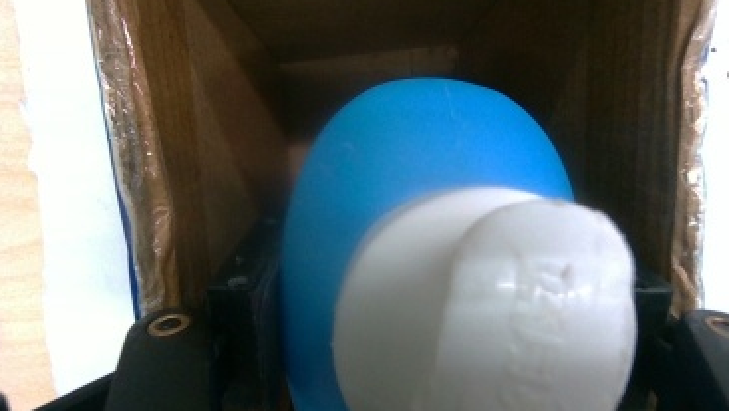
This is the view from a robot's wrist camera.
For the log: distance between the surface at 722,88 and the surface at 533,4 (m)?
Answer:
0.201 meters.
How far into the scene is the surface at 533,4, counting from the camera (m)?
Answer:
0.107 meters.
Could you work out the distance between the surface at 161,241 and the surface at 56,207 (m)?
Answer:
0.204 meters.
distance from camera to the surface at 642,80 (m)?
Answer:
0.080 meters.
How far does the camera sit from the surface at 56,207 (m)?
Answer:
0.231 meters.
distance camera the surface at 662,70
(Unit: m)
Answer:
0.074 meters.
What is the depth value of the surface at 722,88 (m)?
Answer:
0.233 meters.
